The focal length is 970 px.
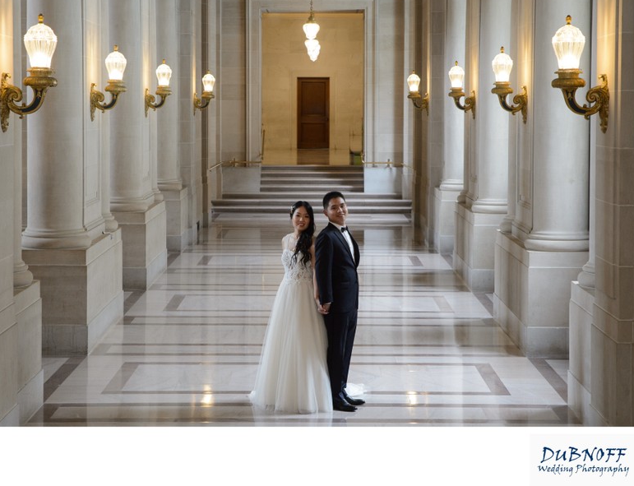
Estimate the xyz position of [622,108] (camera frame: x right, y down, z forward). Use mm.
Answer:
(2157, -945, 6860)

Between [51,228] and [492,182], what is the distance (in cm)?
657

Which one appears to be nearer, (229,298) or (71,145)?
(71,145)

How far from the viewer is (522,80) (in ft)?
35.7

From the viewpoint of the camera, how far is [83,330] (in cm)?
1021

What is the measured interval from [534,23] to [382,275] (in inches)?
240

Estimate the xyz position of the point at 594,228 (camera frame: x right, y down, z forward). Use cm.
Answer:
(217, -12, 758)

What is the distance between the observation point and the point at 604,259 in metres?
7.22

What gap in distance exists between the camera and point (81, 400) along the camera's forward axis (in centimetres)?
843

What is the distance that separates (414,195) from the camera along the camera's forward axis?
73.2ft

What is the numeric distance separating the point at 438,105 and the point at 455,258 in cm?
464

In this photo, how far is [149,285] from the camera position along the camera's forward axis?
14377 millimetres

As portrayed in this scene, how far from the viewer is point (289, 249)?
7.88 metres

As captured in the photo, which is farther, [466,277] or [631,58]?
[466,277]

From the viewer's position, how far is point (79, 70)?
34.3ft

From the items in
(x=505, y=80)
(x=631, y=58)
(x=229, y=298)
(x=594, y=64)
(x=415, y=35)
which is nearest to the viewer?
(x=631, y=58)

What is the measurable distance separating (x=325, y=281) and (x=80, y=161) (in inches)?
160

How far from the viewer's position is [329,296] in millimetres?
7618

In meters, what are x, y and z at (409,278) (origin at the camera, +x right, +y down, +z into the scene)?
(1.45, 0.56, 15.33)

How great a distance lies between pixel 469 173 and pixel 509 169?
3350mm

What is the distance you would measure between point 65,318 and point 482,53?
23.6 feet

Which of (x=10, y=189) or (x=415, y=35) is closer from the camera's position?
(x=10, y=189)

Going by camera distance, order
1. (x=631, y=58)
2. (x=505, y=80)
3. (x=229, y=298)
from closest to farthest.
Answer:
(x=631, y=58) → (x=505, y=80) → (x=229, y=298)
